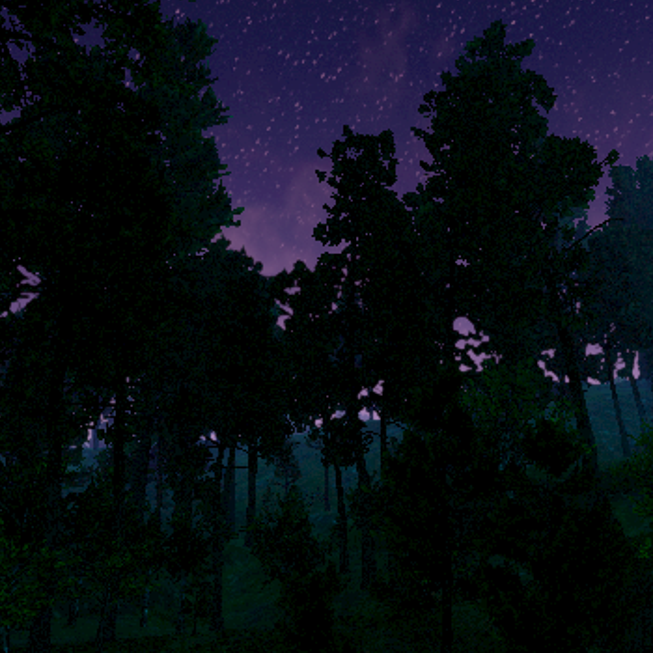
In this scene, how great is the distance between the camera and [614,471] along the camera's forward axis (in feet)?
135

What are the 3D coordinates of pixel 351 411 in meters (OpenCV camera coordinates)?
(2.13, 6.36, 44.90)

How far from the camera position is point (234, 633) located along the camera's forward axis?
34.0 m

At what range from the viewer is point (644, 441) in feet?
126

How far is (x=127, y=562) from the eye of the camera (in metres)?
27.9

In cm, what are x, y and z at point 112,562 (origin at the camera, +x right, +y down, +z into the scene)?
(-898, 1012, 2675)

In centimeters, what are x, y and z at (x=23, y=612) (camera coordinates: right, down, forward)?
(-936, 898, 1985)

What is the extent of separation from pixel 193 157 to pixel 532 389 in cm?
5146

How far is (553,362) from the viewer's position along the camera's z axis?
7725 centimetres

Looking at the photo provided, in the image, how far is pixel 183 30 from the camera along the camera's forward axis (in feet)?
267

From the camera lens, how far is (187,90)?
35488 mm

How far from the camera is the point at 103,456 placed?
82096 millimetres

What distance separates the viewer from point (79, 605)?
146ft
